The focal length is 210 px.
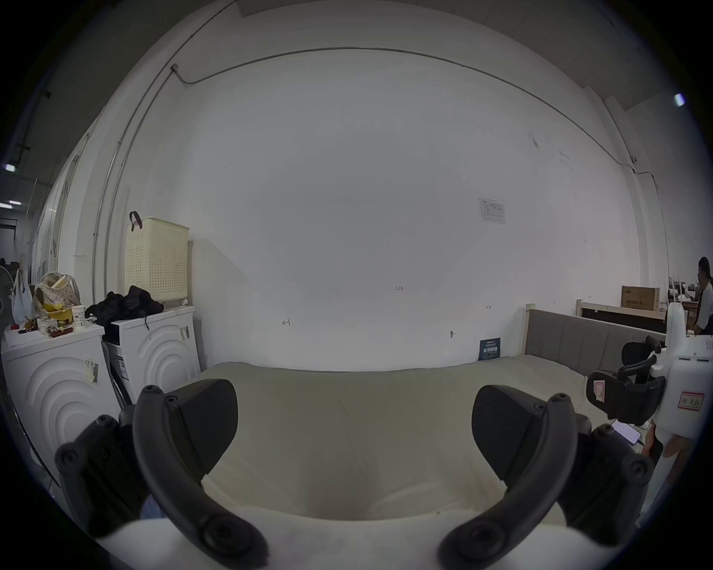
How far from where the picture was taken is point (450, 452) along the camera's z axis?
0.446 metres

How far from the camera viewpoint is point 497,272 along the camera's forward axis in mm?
1156

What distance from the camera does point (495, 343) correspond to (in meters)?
1.167

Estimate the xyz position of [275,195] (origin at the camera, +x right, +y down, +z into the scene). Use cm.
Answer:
(-49.0, -54.2, 112.9)

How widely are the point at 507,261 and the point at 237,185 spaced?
6.000ft

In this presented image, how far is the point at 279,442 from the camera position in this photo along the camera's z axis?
499 mm

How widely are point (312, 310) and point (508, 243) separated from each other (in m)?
1.323

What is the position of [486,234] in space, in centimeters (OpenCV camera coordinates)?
(81.6, -32.7, 114.8)

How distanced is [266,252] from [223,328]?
0.558 m

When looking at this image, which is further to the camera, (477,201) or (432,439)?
(477,201)

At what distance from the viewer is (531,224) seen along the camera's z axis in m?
1.145

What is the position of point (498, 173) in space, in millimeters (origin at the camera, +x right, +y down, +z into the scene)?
(991, -789, 1128)

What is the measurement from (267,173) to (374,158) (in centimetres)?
66.7

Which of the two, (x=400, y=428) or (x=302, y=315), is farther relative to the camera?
(x=302, y=315)

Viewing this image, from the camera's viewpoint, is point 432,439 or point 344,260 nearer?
point 432,439

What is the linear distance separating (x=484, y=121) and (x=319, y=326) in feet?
6.323

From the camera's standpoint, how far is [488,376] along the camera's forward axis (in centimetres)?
90.6

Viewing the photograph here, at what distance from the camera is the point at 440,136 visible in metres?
1.118

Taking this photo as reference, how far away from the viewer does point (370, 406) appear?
74.6 cm

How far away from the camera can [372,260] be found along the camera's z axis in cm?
114.5

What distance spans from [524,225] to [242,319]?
6.497ft
